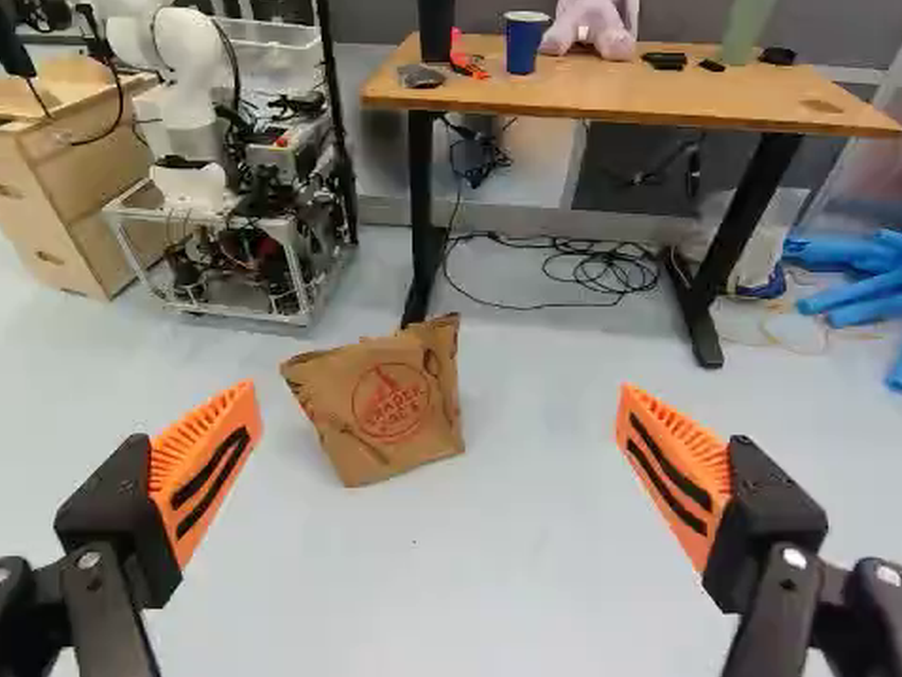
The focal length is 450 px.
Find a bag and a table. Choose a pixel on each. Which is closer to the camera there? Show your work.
Bag: at (386, 407), depth ~ 97.5 cm
Table: at (664, 106), depth ~ 87.1 cm
Comparison: 87.1 < 97.5
Answer: table
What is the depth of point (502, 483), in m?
1.015
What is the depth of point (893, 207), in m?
1.512
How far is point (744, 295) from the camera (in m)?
1.441
